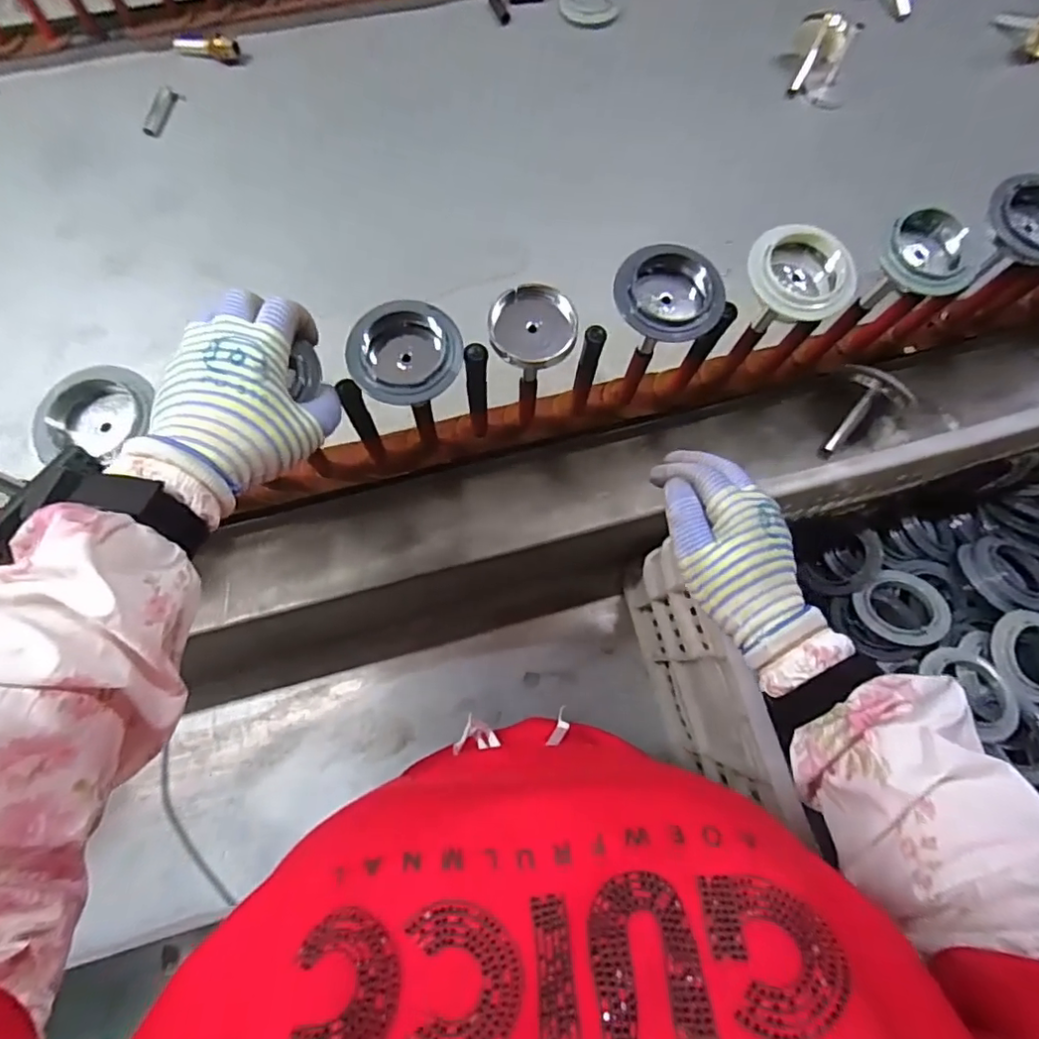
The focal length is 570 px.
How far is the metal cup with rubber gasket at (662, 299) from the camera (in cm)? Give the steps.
Edge pixels: (612, 293), (725, 293)
Actual size ≈ 8.3 cm
Size in the image = 725 - 612 = 113 px
Distance from the camera = focal length * actual size / size in the image = 570 * 8.3 / 113 = 41.9 cm
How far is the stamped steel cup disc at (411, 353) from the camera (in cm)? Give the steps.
Edge pixels: (345, 353), (463, 353)
Actual size ≈ 8.4 cm
Size in the image = 463 - 345 = 118 px
Distance from the camera = focal length * actual size / size in the image = 570 * 8.4 / 118 = 40.6 cm
